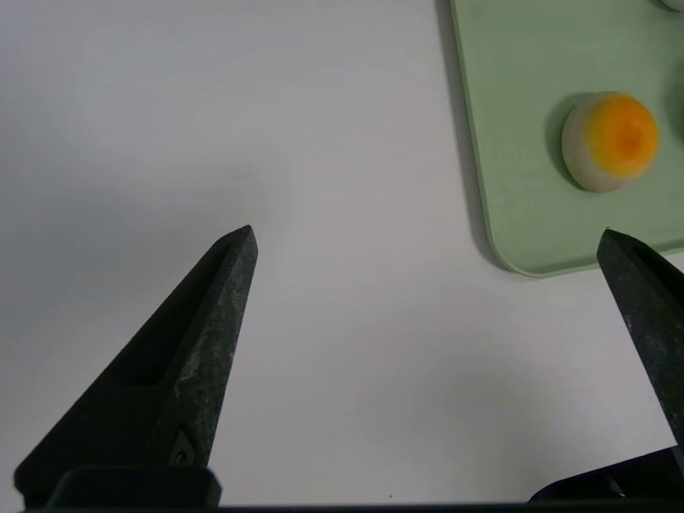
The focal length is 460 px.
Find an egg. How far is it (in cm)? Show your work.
Location: (610, 136)
Edge pixels: (565, 161), (653, 117)
Size in pixels = sqrt((653 - 565)^2 + (161 - 117)^2) = 98 px
Physical size: about 6.3 cm
Distance from the camera = focal length * physical size / size in pixels = 460 * 6.3 / 98 = 29.6 cm
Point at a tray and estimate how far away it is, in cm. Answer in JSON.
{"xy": [553, 50], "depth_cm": 31.9}
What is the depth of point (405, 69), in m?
0.298
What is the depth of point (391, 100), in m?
0.295
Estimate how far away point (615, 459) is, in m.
0.322
